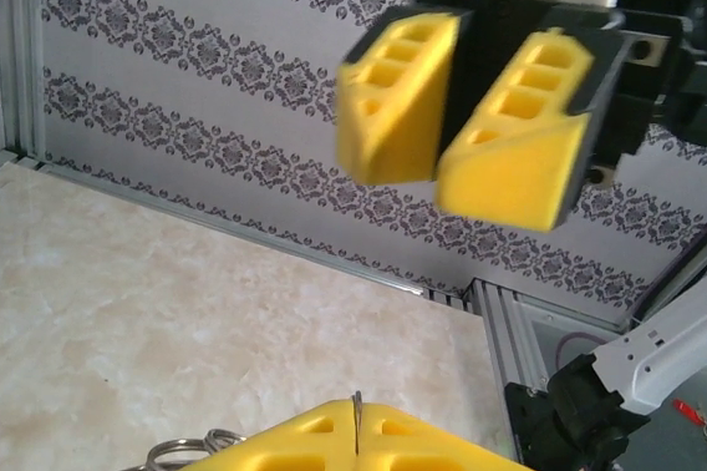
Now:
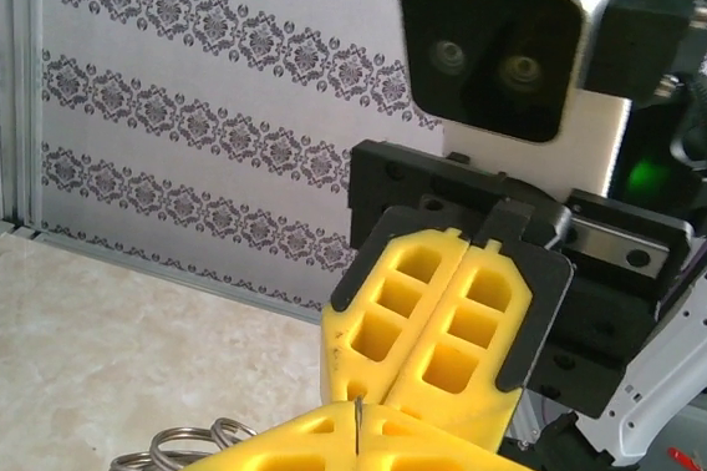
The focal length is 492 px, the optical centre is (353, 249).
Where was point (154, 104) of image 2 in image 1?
[162, 27]
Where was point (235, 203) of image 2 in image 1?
[247, 139]
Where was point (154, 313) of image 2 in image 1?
[164, 249]
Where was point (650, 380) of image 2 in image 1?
[676, 327]
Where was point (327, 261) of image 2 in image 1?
[340, 202]
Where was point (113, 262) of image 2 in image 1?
[120, 196]
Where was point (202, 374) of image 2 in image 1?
[213, 311]
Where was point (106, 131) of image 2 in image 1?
[111, 56]
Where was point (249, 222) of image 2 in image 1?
[260, 159]
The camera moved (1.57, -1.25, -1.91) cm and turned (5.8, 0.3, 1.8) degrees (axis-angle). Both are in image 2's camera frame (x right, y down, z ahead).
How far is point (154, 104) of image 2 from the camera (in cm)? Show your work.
In image 1: (162, 27)
Lens distortion: small
Without the rotation = (162, 27) rotated by (-5.8, -0.3, -1.8) degrees = (161, 90)
Disparity in y = 90 - 104 = -14 px
Pixels from centre = 90 - 249 = -159 px
Depth = (focal length · move down - pixels from centre · move ahead) / disparity = (492 · (-1.25) - (-159) · (-1.91)) / (-14) = (-615 - 303.69) / (-14) = -918.69 / (-14) = 65.6 cm
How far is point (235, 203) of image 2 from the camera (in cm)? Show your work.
In image 1: (247, 139)
Lens distortion: small
Without the rotation = (247, 139) rotated by (-5.8, -0.3, -1.8) degrees = (244, 194)
Disparity in x = 244 - 235 = 9 px, too small to triangulate
Depth ≈ 73.9 cm
